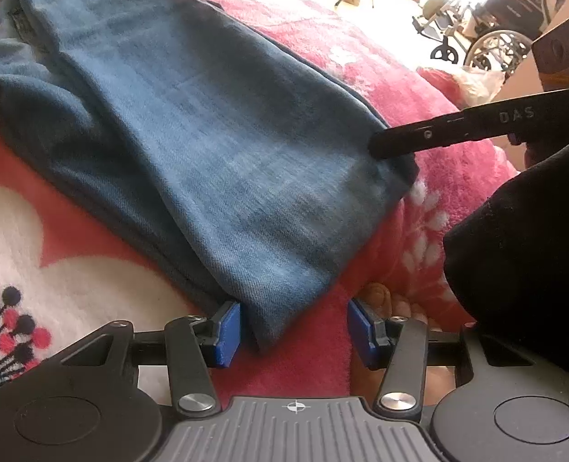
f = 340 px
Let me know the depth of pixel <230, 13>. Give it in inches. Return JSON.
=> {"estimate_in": 11.6}
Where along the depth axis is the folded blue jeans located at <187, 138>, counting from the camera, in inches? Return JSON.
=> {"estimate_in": 7.2}
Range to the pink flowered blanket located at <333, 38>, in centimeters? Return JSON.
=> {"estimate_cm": 32.1}
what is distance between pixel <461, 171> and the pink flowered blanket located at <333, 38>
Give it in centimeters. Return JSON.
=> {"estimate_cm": 19.3}
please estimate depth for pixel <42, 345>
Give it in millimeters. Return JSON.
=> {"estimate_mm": 121}
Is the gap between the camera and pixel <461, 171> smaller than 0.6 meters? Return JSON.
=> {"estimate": true}
